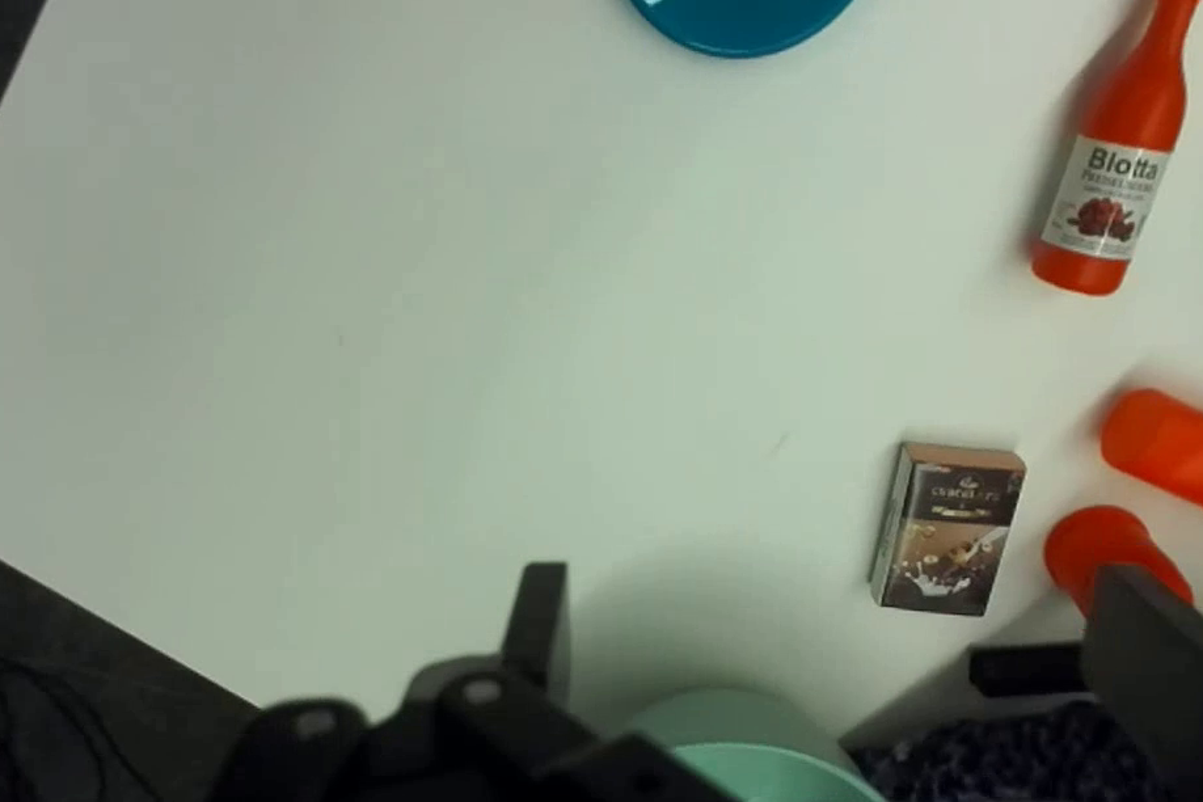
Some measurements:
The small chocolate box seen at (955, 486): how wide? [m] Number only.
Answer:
0.052
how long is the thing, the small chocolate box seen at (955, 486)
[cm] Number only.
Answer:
7.7
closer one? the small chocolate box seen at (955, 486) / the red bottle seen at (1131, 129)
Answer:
red bottle
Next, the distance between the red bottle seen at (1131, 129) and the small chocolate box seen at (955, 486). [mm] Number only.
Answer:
149
